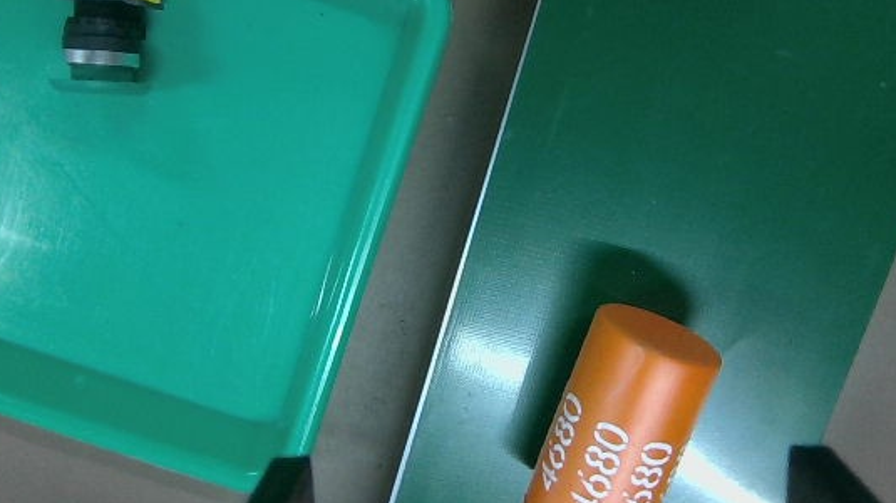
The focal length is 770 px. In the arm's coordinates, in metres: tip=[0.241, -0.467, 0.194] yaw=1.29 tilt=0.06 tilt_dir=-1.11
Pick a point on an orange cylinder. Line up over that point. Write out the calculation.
Orange cylinder: at (642, 379)
Where the gripper would land: (536, 299)
Gap right in the picture ≈ 0.033 m
Gap up in the picture ≈ -0.016 m
Picture right, in the arm's axes = (cos(yaw), sin(yaw)) = (cos(1.29), sin(1.29)) = (0.277, 0.961)
Picture up, in the arm's axes = (-sin(yaw), cos(yaw)) = (-0.961, 0.277)
Move = gap right · picture right + gap up · picture up = 0.033 · (0.277, 0.961) + (-0.016) · (-0.961, 0.277) = (0.025, 0.027) m
Target = tip + move = (0.241, -0.467) + (0.025, 0.027) = (0.266, -0.440) m
Distance to move = √(0.025² + 0.027²) = 0.037 m
Lined up to begin with (within 0.02 m)? 0.037 ≥ 0.02, so no
